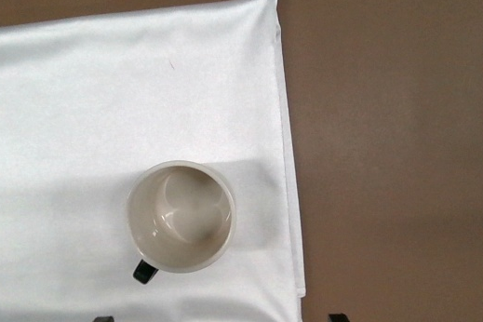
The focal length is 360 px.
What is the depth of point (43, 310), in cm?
39.0
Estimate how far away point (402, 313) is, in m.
0.390
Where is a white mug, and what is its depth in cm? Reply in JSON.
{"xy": [181, 202], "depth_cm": 38.2}
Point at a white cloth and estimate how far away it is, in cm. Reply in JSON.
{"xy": [62, 108], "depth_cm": 37.7}
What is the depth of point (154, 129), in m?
0.377
